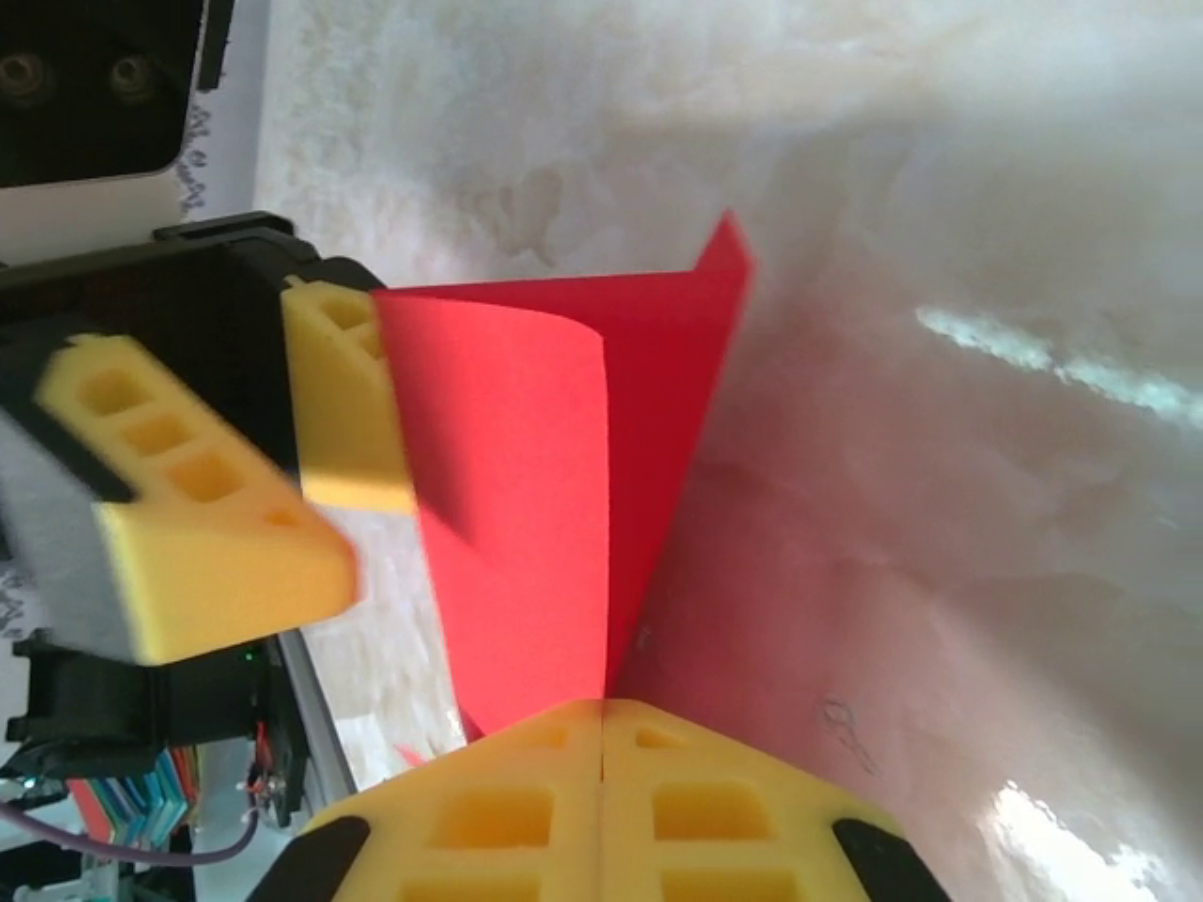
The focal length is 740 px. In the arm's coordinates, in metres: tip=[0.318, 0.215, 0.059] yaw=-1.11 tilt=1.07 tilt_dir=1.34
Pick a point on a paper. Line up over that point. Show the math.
Paper: at (534, 487)
Spot straight below the gripper: (847, 696)
Gap right in the image ≈ -0.006 m
Gap up in the image ≈ 0.032 m
Image right, in the arm's axes = (cos(yaw), sin(yaw)) = (cos(-1.11), sin(-1.11)) = (0.445, -0.896)
Image up, in the arm's axes = (-sin(yaw), cos(yaw)) = (0.896, 0.445)
Move = gap right × image right + gap up × image up = -0.006 × (0.445, -0.896) + 0.032 × (0.896, 0.445) = (0.026, 0.020) m
Goal = tip + move = (0.318, 0.215) + (0.026, 0.020) = (0.344, 0.235) m
Length of the move = √(0.026² + 0.020²) = 0.033 m
Lined up before moving (within 0.02 m)? 0.033 ≥ 0.02, so no
